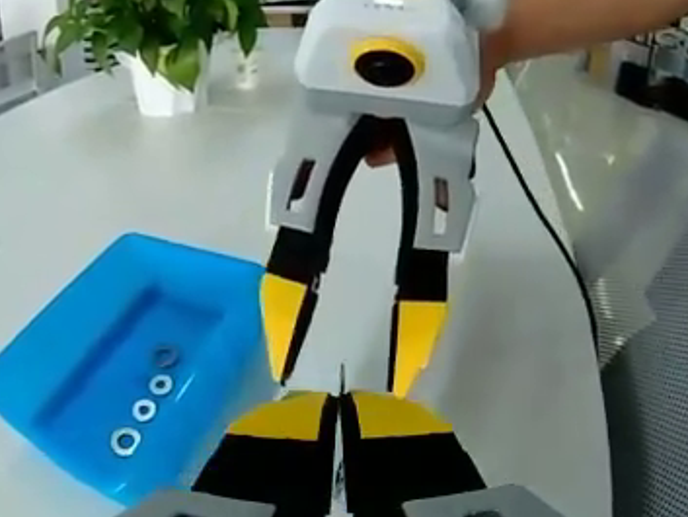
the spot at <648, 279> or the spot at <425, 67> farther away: The spot at <648, 279>.
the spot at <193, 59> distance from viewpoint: 52.7 centimetres.
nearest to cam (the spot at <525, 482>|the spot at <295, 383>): The spot at <525, 482>.
